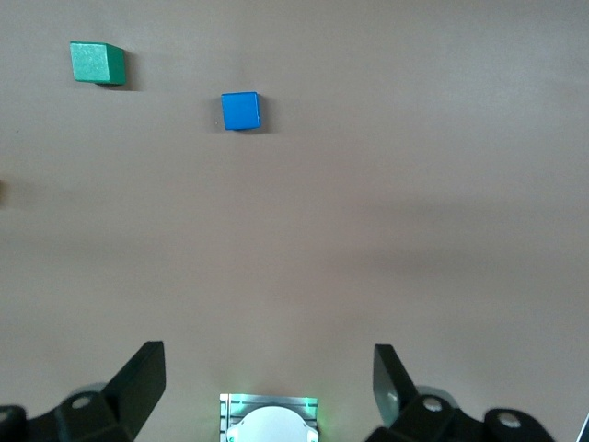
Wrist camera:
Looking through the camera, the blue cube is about 49.9 centimeters away.
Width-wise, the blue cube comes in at 5.3 centimeters.
